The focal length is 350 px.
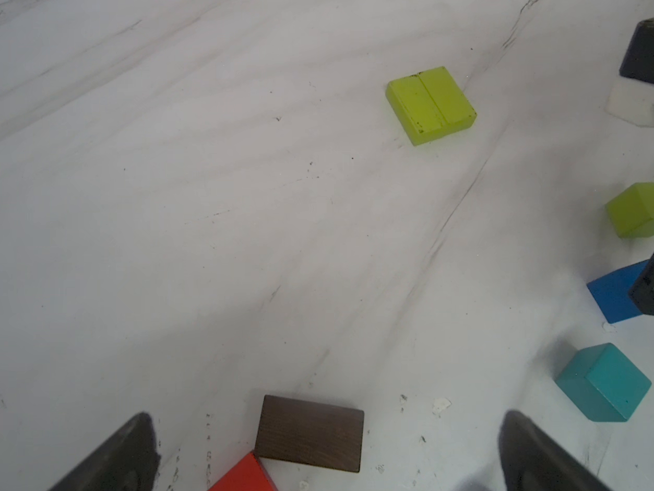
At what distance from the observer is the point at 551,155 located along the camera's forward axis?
310 millimetres

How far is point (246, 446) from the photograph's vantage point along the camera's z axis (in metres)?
0.213

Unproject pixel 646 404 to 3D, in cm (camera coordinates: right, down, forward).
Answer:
(21.2, 9.8, 23.5)

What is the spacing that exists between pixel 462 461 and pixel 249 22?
39.6 centimetres

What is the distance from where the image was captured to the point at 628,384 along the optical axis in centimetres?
20.9

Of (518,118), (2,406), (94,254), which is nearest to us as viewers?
(2,406)

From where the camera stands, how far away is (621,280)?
0.238 metres

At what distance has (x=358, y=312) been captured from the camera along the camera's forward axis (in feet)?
0.809

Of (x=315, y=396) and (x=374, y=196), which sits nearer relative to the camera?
(x=315, y=396)

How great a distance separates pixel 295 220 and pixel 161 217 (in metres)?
0.100

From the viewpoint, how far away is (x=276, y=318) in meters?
0.242

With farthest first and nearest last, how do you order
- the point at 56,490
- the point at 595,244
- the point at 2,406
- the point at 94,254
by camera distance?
the point at 595,244, the point at 94,254, the point at 2,406, the point at 56,490

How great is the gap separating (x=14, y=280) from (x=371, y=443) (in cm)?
25.7

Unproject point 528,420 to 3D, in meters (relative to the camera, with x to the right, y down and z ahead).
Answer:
(0.050, 0.040, 0.088)

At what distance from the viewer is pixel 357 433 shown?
0.206 meters

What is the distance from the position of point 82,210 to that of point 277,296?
159 mm

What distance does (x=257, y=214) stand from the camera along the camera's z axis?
270 mm

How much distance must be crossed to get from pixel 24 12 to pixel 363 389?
0.453m

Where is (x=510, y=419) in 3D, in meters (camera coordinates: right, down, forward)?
(0.047, 0.042, 0.092)

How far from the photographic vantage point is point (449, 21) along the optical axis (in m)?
0.373

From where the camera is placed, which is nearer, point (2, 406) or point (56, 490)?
point (56, 490)

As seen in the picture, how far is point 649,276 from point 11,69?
0.506 m

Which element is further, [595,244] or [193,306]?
[595,244]
